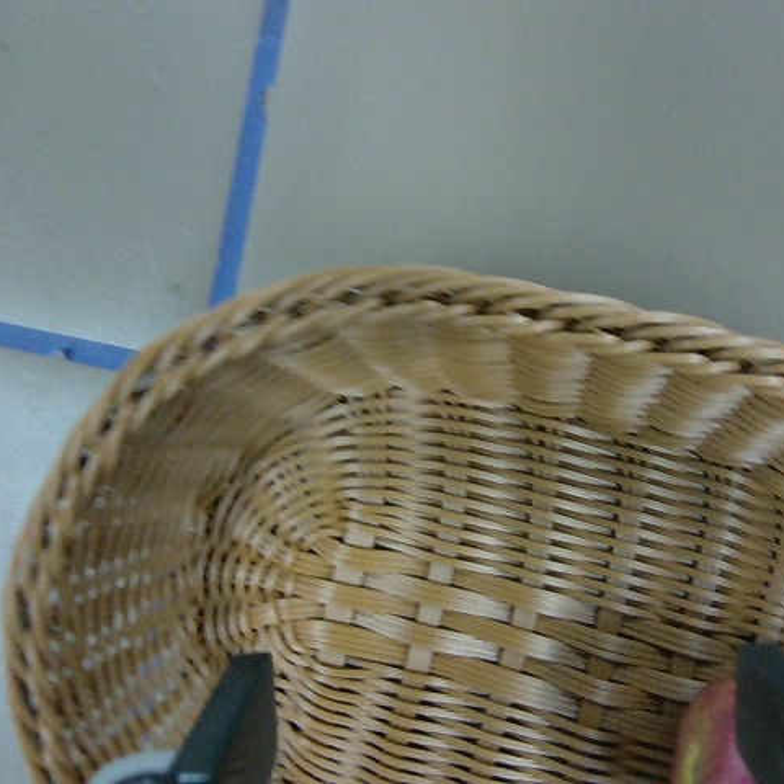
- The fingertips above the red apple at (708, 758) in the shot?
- yes
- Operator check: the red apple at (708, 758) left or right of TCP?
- right
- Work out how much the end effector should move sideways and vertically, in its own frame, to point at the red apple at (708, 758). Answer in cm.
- 6.8 centimeters to the right, then 6.1 centimeters down
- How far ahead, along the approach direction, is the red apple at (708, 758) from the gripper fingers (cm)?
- approx. 6.3 centimeters
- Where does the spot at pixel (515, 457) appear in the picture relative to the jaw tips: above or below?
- above
